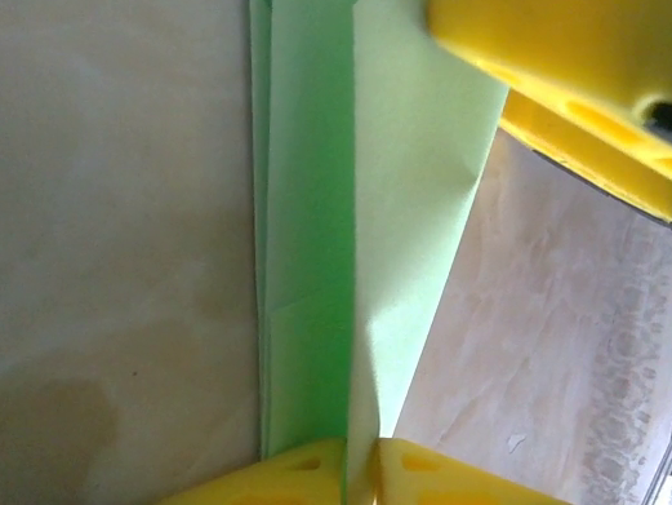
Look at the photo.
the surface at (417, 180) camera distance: 0.090m.
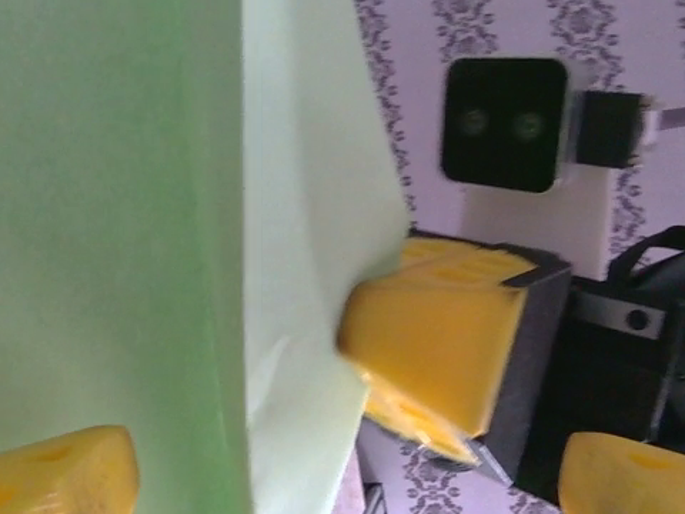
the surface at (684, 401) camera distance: 0.223m.
